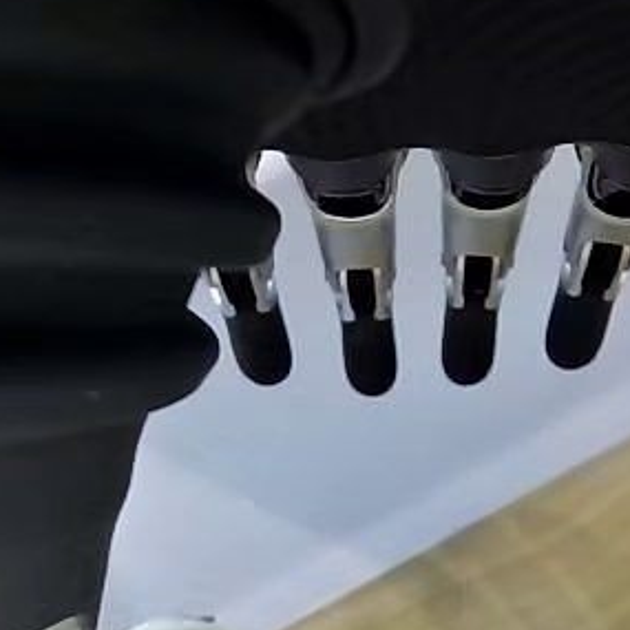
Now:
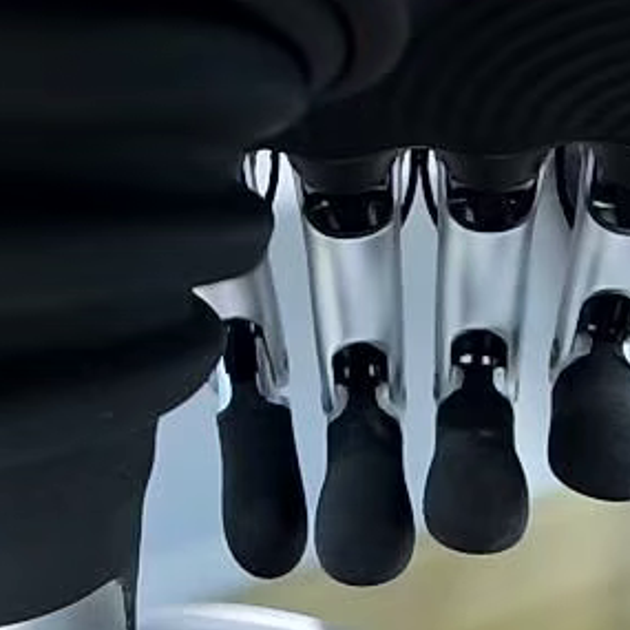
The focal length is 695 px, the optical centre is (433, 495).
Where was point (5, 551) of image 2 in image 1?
on the gripper
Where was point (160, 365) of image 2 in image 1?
on the gripper
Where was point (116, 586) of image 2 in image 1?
on the gripper
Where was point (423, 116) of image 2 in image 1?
on the gripper
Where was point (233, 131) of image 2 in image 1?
on the gripper
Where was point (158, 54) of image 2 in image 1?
on the gripper
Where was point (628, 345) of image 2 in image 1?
moved
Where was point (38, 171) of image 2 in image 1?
on the gripper
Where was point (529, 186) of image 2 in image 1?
on the gripper
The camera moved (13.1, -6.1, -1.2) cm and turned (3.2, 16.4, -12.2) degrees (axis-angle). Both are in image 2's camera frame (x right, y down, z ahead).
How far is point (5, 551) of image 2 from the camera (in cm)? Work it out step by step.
Match in image 1: it moves with the camera, so can't triangulate
Depth ≈ 6.3 cm
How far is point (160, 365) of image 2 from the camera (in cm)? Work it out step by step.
Match in image 1: it moves with the camera, so can't triangulate
Depth ≈ 6.1 cm
